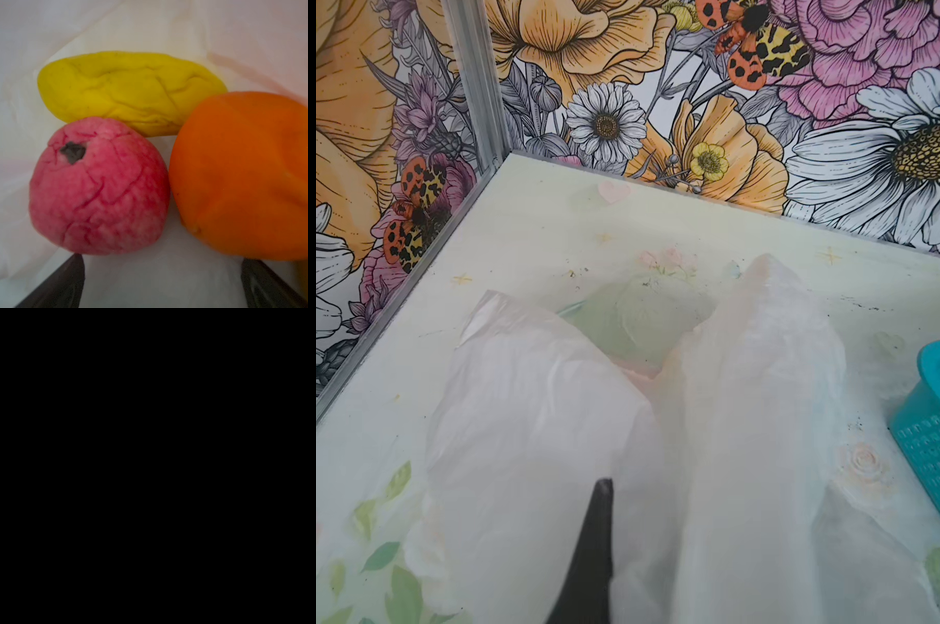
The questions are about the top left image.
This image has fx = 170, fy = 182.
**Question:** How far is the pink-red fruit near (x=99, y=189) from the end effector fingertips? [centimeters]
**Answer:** approximately 5 centimeters

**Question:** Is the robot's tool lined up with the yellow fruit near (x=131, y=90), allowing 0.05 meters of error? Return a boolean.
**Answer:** false

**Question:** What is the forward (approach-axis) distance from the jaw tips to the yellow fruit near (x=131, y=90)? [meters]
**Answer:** approximately 0.05 meters

